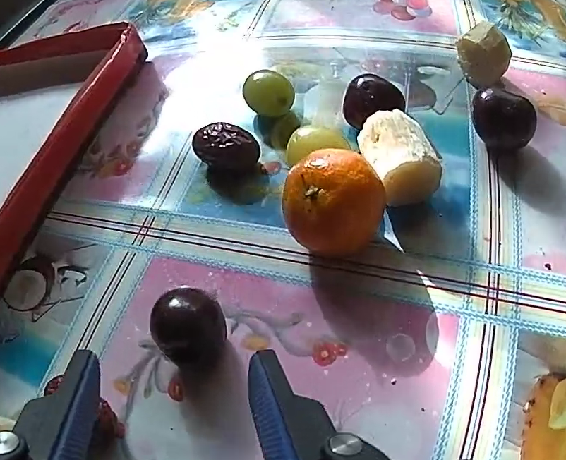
(1) The spot at (231, 154) and the spot at (288, 346): distance in centimetres?
Solution: roughly 8.4 cm
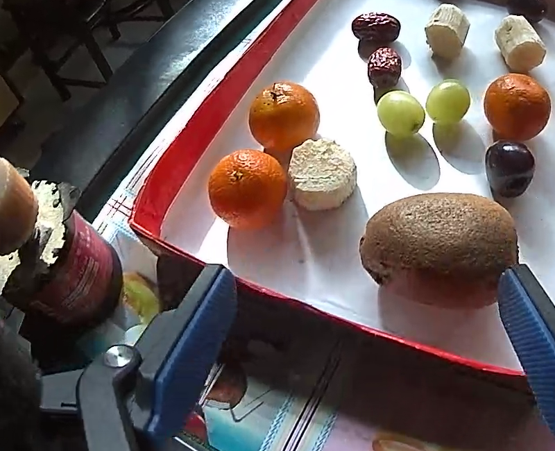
(2) The spot at (189, 216) and the spot at (489, 184): distance in centimetres?
Solution: roughly 15.3 cm
